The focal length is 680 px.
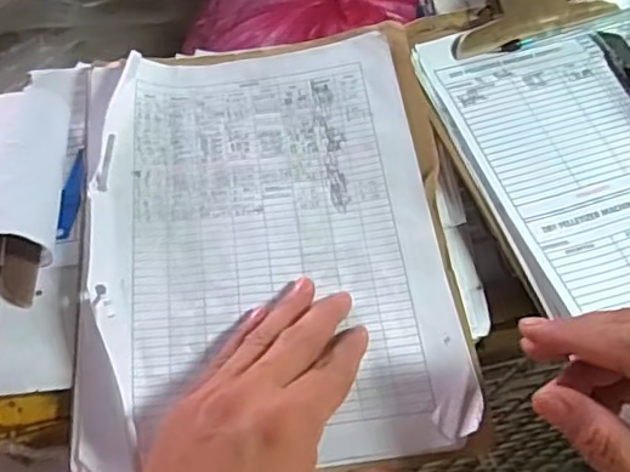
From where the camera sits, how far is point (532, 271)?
0.406 meters

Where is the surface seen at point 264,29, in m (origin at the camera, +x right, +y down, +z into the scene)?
(-0.099, -0.404, 1.271)

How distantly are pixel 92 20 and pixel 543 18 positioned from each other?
51.07 inches

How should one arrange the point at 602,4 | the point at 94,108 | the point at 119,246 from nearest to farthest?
the point at 119,246
the point at 94,108
the point at 602,4

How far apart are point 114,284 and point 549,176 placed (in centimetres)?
27.8

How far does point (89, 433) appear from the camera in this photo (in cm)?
37.0

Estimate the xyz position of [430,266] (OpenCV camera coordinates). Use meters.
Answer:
(0.071, 0.017, 0.424)

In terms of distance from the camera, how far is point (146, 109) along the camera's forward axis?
0.463m

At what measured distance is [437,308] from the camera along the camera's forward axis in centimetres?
41.3

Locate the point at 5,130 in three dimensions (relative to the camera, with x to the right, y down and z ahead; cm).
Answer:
(-19.4, -6.7, 41.8)

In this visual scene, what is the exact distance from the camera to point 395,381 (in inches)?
15.64

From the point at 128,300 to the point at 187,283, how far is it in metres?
0.035

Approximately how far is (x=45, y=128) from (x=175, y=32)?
111.5cm

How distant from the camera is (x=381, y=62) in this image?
478 mm

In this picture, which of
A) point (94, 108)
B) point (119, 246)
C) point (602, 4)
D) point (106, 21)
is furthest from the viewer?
point (106, 21)

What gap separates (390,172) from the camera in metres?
0.449

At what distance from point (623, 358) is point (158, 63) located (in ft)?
1.169

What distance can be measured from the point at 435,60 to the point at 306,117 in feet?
0.336

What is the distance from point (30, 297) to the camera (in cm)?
40.5

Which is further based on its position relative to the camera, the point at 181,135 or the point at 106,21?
the point at 106,21

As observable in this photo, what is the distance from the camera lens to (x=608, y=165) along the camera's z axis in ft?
1.464

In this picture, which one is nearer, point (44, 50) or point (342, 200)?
point (342, 200)

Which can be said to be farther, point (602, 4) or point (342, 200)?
point (602, 4)
